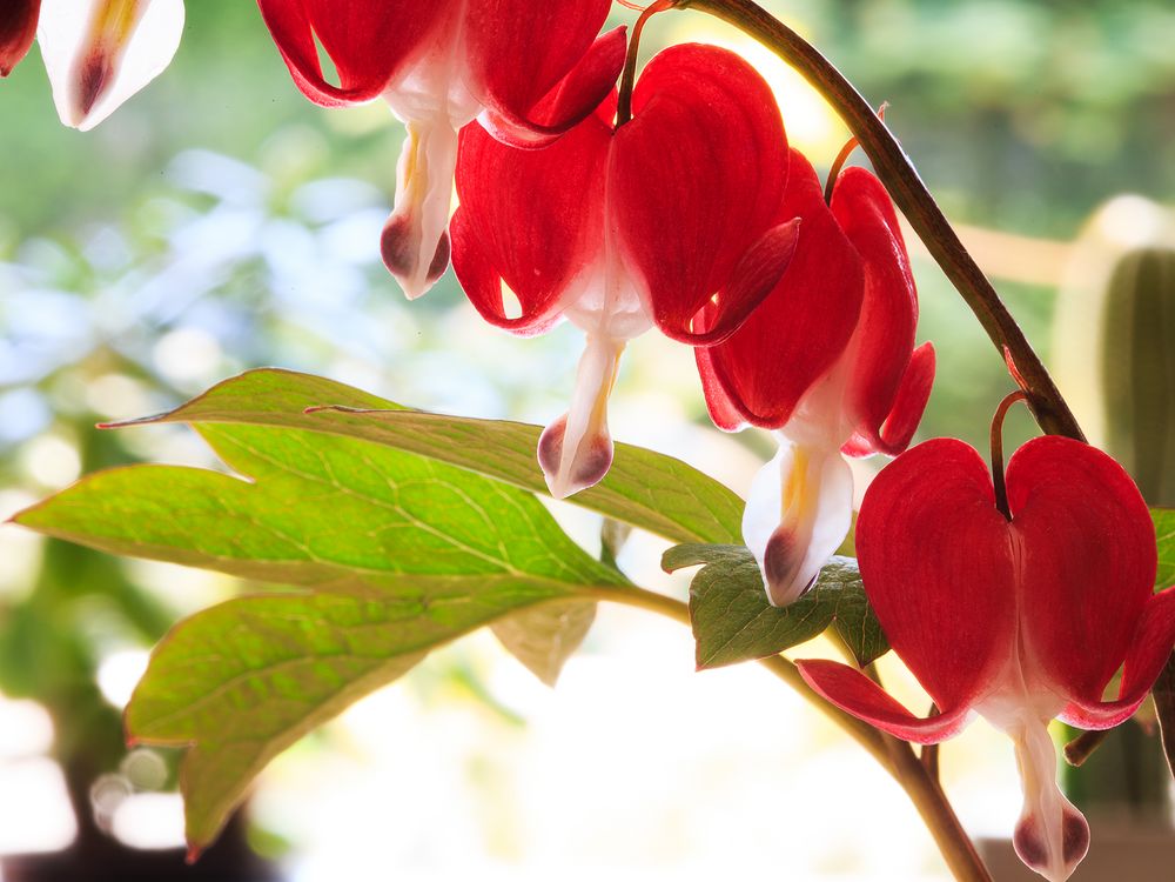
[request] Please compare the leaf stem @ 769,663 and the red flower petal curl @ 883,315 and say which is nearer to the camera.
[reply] The red flower petal curl.
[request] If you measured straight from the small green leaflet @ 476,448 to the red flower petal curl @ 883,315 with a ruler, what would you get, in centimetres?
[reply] Approximately 3.4 centimeters.
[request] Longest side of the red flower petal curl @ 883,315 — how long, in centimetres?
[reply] Approximately 2.0 centimeters.
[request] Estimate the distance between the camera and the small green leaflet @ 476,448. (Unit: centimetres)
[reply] Approximately 14.6 centimeters.
